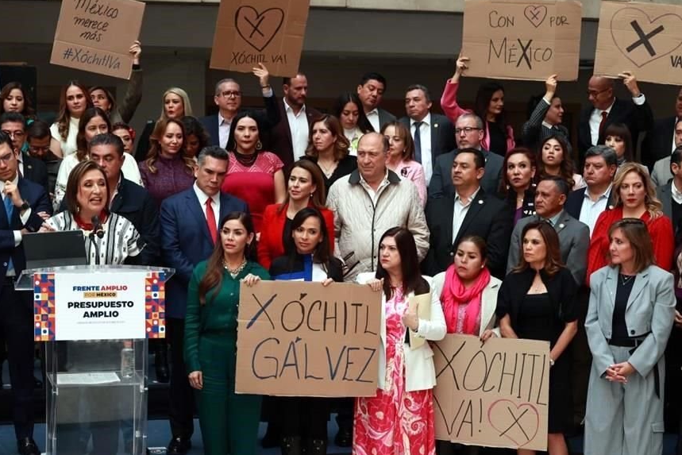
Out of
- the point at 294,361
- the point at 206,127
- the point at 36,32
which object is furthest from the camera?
the point at 36,32

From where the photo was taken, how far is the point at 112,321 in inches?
245

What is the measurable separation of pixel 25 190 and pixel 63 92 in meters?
1.57

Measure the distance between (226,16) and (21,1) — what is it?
12.3 feet

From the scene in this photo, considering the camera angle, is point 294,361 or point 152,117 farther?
point 152,117

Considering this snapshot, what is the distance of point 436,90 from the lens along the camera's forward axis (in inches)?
583

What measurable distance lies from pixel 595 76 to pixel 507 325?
8.77 feet

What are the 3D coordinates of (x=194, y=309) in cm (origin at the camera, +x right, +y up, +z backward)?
(-84, -47, -710)

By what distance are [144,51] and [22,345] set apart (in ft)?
20.5

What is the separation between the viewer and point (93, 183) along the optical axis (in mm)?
6963

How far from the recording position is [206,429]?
713 cm

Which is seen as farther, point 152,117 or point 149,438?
point 152,117

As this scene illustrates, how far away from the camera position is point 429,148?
905 cm

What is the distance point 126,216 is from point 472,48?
9.80 ft

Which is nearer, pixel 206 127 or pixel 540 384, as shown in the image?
pixel 540 384

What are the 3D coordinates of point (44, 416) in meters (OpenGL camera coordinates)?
(-1.97, -1.26, -8.20)

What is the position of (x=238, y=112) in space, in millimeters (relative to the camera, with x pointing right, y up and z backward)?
(-735, 827, -8897)

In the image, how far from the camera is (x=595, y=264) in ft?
25.6

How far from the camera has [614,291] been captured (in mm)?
7392

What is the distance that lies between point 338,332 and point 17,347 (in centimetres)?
193

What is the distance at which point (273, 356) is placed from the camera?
23.0 ft

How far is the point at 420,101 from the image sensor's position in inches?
354

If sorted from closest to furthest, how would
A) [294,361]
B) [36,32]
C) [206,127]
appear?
[294,361] → [206,127] → [36,32]
